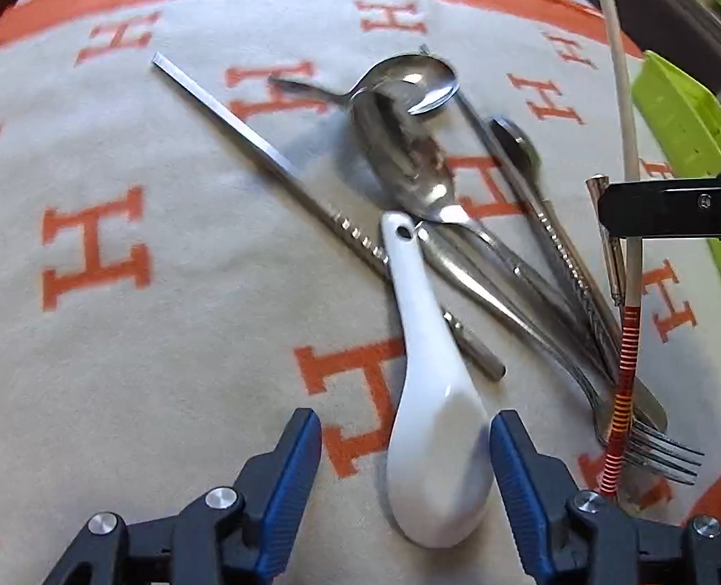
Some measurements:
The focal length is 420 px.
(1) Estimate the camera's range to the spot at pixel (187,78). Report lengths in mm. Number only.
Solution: 174
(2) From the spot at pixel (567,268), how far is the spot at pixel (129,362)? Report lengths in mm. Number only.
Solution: 178
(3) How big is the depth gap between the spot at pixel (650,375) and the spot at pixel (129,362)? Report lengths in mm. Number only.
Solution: 43
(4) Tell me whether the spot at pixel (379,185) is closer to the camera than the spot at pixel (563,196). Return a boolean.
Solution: True
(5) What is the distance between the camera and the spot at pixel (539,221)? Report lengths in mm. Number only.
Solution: 180
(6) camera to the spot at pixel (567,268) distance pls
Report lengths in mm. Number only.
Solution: 170
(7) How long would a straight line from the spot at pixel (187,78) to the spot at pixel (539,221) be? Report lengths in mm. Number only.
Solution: 184
